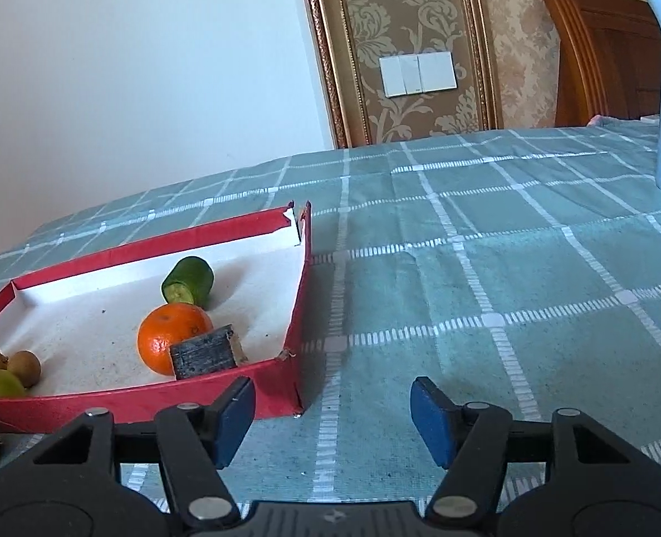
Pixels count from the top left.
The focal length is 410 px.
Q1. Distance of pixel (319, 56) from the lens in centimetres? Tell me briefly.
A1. 77.1 centimeters from the camera.

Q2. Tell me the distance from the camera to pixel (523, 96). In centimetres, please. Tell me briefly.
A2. Roughly 95.4 centimeters.

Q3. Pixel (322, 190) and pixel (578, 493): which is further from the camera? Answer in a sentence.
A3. Pixel (322, 190) is deeper.

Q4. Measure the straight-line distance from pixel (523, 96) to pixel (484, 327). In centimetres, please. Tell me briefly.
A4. Roughly 98.5 centimeters in a straight line.

